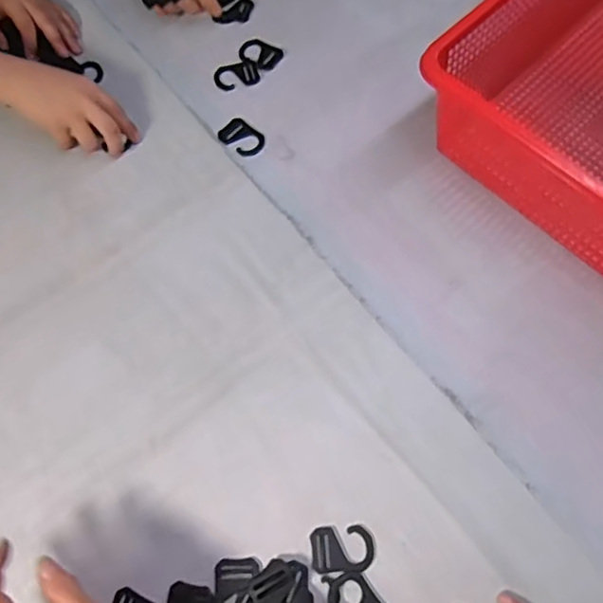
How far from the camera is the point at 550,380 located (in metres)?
0.534

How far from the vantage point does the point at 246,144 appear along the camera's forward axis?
0.642 meters

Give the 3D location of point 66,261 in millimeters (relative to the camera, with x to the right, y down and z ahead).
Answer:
(-231, -40, 590)

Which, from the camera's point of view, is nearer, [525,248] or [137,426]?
[137,426]

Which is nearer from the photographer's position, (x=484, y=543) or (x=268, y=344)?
(x=484, y=543)

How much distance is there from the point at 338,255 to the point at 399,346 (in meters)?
0.107

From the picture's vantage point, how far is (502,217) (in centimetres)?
61.0

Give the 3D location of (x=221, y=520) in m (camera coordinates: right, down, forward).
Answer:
(-0.066, 0.181, 0.494)

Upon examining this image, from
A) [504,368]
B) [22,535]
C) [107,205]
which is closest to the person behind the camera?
[22,535]

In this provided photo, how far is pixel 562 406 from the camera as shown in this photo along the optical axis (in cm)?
52.7

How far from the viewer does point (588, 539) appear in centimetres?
49.0

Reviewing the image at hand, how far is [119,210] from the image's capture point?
0.607 meters

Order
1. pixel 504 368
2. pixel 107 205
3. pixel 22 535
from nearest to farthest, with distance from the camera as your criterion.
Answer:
pixel 22 535 < pixel 504 368 < pixel 107 205

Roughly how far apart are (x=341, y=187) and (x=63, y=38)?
0.367 meters

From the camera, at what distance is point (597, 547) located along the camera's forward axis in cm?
48.7

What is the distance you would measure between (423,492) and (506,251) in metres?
0.246

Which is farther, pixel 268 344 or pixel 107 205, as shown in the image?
pixel 107 205

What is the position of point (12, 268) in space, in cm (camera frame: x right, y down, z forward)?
(-28.4, -3.2, 58.9)

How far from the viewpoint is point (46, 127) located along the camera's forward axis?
59.1 cm

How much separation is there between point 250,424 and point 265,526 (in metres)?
0.085

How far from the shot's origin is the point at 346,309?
1.851 feet

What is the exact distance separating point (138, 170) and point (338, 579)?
1.428ft

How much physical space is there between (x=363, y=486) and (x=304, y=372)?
0.361 ft
